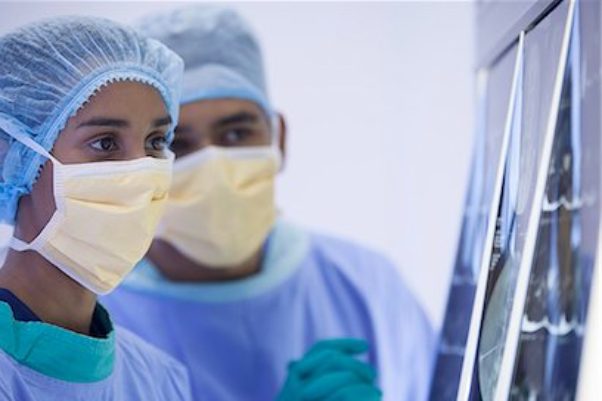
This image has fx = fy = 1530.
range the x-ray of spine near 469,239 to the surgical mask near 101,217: 51 cm
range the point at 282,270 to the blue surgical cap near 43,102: 64 cm
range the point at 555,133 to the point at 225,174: 58 cm
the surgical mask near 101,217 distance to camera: 134 cm
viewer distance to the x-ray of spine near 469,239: 168 cm
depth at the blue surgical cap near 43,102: 131 cm
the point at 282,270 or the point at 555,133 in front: The point at 555,133
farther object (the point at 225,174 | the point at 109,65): The point at 225,174
